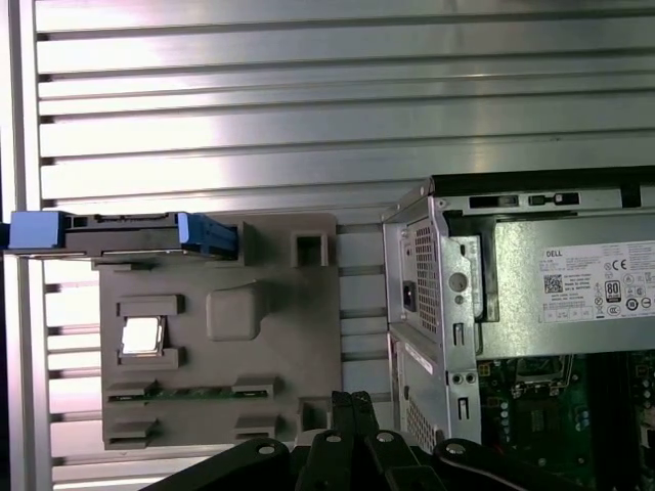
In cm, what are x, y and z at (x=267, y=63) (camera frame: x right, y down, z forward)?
(-5.7, -17.7, 38.4)

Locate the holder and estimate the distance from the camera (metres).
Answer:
(277, 359), 0.370 metres

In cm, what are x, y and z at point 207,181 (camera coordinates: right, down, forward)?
(-11.3, -6.4, 37.9)

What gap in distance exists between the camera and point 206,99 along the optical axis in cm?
38.2

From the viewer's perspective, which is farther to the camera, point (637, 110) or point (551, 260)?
point (637, 110)

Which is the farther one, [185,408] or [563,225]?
[185,408]

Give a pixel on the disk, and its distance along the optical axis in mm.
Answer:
(123, 226), 222 mm

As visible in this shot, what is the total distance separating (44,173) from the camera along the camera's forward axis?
0.38 meters

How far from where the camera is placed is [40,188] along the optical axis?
0.38 m

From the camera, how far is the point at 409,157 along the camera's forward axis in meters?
0.38

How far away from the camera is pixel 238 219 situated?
373mm

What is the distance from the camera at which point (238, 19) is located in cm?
38.4

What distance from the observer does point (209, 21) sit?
383 mm

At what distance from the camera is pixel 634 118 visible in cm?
39.0

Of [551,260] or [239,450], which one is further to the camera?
[551,260]

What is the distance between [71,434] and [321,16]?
17.98 inches

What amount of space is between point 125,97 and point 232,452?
1.244 feet

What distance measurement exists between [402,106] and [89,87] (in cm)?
29.8

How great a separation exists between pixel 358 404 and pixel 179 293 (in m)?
0.26
